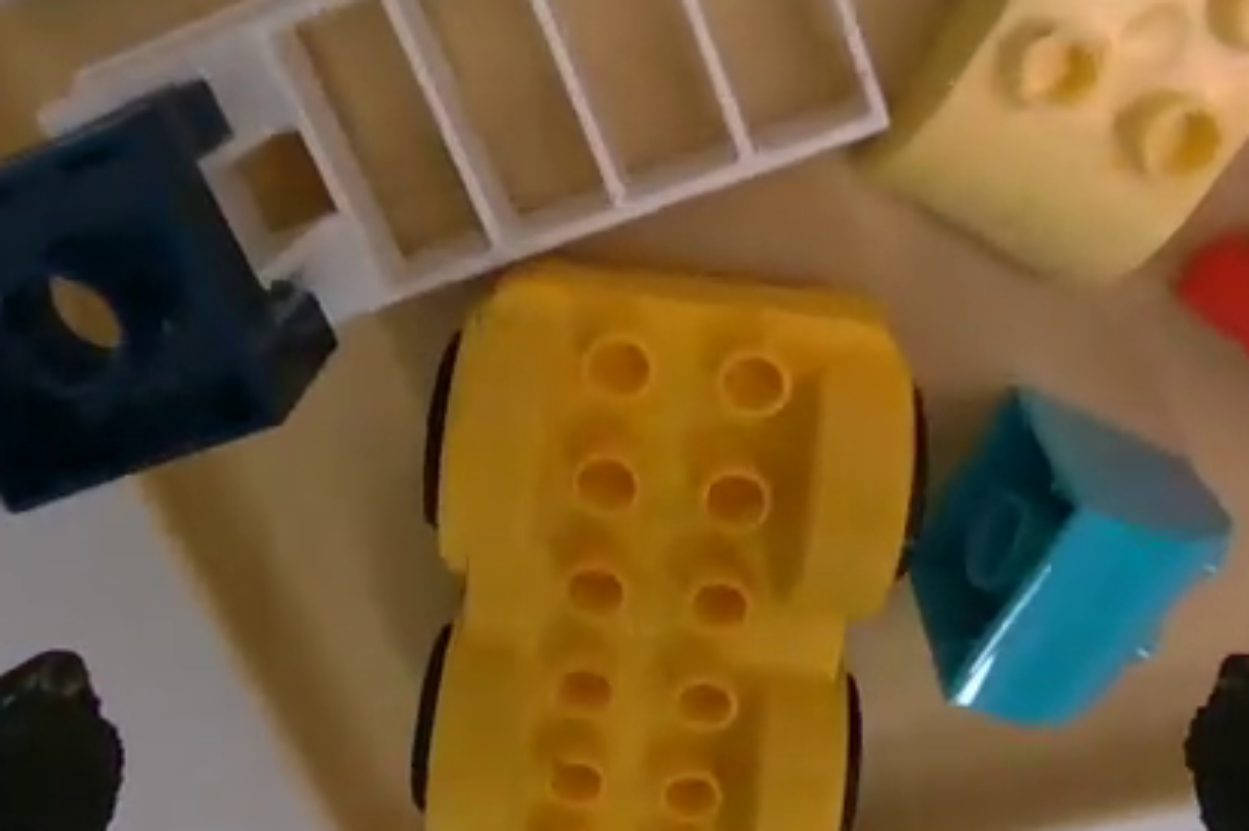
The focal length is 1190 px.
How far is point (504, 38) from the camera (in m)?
0.151
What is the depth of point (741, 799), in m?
0.162
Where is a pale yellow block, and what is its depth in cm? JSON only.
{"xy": [1116, 53], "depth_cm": 13.0}
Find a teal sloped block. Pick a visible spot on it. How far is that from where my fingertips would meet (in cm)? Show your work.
Where the fingertips would meet: at (644, 722), depth: about 9.5 cm
Teal sloped block: at (1061, 555), depth: about 14.7 cm
Ahead = object depth - fingertip depth = 14.7 - 9.5 = 5.2 cm
Right of the fingertips: about 5.2 cm
Down from the fingertips: about -0.2 cm
Distance = sqrt(ahead^2 + right^2 + down^2) = sqrt(5.2^2 + 5.2^2 + (-0.2)^2) = 7.4 cm
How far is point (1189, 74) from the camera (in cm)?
13.0
